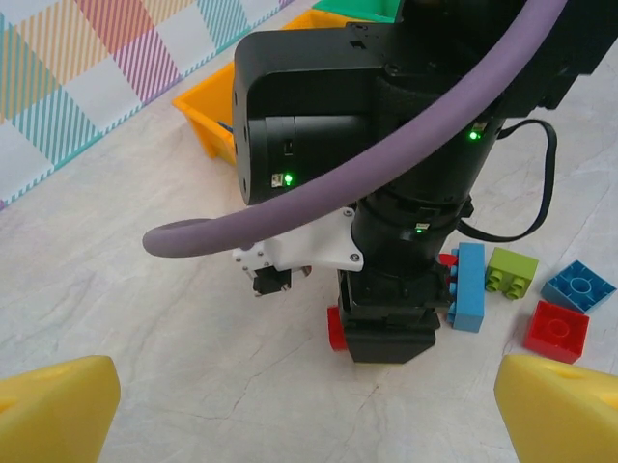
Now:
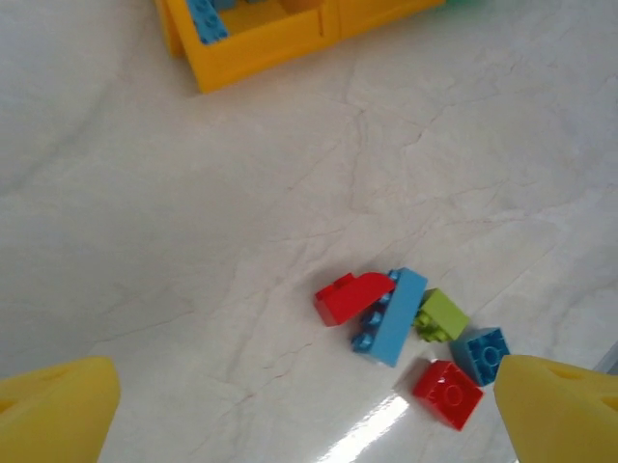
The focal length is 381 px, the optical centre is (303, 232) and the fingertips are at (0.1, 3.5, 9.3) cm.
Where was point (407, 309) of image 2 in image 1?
[476, 270]
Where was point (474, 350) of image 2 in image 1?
[561, 286]
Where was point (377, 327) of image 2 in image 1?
[456, 292]
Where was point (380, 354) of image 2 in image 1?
[467, 310]
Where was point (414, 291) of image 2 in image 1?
[476, 256]
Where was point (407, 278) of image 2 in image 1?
[465, 249]
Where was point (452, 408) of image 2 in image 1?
[562, 339]
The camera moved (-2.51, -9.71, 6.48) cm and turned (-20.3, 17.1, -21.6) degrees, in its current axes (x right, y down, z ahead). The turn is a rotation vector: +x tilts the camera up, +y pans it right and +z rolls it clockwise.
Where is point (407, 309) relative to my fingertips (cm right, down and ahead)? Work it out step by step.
Same point in image 1: (476, 270)
Lens distortion: small
Corrected for the turn = (476, 270) rotated by (20.3, -17.1, 21.6) degrees = (355, 174)
Shift in y = 174 - 309 = -135 px
Pixels from centre = 174 - 232 = -58 px
Depth = (focal length * move down - pixels from centre * move ahead) / shift = (381 * (-9.71) - (-58) * 6.48) / (-135) = (-3699.51 - (-375.84)) / (-135) = -3323.67 / (-135) = 24.6 cm
Right of the camera = (x - centre x) * depth / focal length = (407 - 303) * 24.6 / 381 = 6.7 cm
Down from the camera = (y - centre y) * depth / focal length = (309 - 232) * 24.6 / 381 = 5.0 cm
Offset = (right, down, depth) - fingertips = (6.7, 5.0, 24.6) - (0.1, 3.5, 9.3) = (6.6, 1.5, 15.3) cm
Between the fingers? no
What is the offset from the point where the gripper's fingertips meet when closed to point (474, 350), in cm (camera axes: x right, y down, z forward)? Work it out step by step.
Same point in image 1: (561, 286)
Lens distortion: small
Corrected for the turn = (561, 286) rotated by (20.3, -17.1, 21.6) degrees = (410, 213)
Shift in y = 213 - 350 = -137 px
Pixels from centre = 213 - 232 = -19 px
Depth = (focal length * move down - pixels from centre * move ahead) / shift = (381 * (-9.71) - (-19) * 6.48) / (-137) = (-3699.51 - (-123.12)) / (-137) = -3576.39 / (-137) = 26.1 cm
Right of the camera ~ 11.9 cm
Down from the camera ~ 8.2 cm
Offset = (right, down, depth) - fingertips = (11.9, 8.2, 26.1) - (0.1, 3.5, 9.3) = (11.8, 4.7, 16.8) cm
Between the fingers? no
